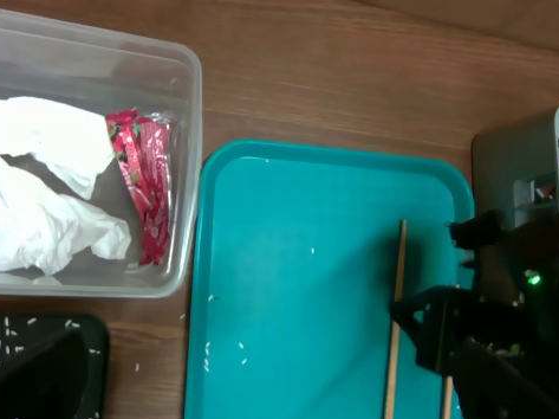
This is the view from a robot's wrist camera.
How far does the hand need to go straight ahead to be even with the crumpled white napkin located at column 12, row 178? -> 21.8 cm
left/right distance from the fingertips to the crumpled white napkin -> 21.0 cm left
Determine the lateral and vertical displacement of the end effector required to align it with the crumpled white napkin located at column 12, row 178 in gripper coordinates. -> 21.0 cm left, 3.7 cm down
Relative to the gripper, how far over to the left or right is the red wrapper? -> 11.0 cm left
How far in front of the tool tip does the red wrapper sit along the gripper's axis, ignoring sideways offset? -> 24.3 cm
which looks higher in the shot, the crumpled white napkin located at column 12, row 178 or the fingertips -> the crumpled white napkin located at column 12, row 178
